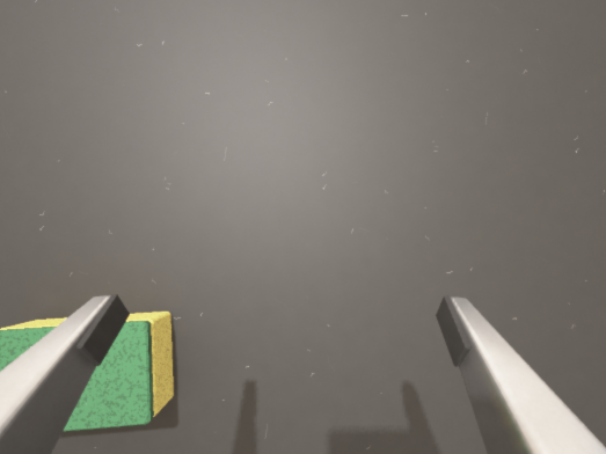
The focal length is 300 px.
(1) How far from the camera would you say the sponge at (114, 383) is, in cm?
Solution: The depth is 17.8 centimeters.
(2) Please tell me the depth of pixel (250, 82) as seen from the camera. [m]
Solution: Its depth is about 0.231 meters.
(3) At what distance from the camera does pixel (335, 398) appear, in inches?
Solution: It's 8.2 inches away.
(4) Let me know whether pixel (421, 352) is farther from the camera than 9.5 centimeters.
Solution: Yes
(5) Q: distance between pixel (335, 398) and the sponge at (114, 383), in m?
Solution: Best guess: 0.141 meters.
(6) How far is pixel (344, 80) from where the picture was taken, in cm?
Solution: 23.1 centimeters or so.
